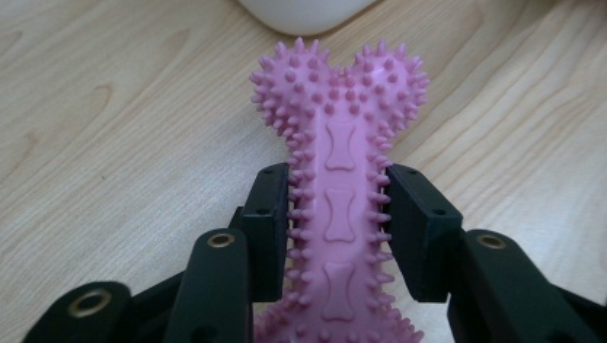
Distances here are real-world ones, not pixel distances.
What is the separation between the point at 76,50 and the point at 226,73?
0.084 m

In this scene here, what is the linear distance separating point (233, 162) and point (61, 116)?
0.300ft

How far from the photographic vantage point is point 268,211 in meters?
0.073

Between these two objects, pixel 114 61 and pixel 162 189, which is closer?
pixel 162 189

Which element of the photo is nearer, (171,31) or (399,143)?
(399,143)

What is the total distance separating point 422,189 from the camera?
80mm

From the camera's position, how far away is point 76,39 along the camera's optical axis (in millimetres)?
173

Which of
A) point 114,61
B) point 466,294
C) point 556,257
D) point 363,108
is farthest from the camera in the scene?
point 114,61

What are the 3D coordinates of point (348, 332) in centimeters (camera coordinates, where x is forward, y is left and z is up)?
(7.0, -1.0, -3.6)

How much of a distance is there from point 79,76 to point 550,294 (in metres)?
0.208

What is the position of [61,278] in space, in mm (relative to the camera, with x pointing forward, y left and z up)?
(135, 104, -46)

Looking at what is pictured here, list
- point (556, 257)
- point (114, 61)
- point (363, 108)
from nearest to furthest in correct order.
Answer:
point (363, 108), point (556, 257), point (114, 61)

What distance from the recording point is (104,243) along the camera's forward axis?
13.9 cm

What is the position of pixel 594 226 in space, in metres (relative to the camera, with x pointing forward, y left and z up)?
(0.138, -0.129, -0.024)

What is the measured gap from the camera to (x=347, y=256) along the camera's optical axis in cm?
7.5

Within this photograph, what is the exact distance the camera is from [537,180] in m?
0.145

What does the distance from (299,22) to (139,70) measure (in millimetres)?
88

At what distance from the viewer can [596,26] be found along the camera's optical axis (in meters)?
0.171

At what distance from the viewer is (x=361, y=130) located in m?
0.085

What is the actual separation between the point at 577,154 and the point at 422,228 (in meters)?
0.131

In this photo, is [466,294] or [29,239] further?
[29,239]

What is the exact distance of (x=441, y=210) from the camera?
0.233 ft

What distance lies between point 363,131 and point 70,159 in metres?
0.144
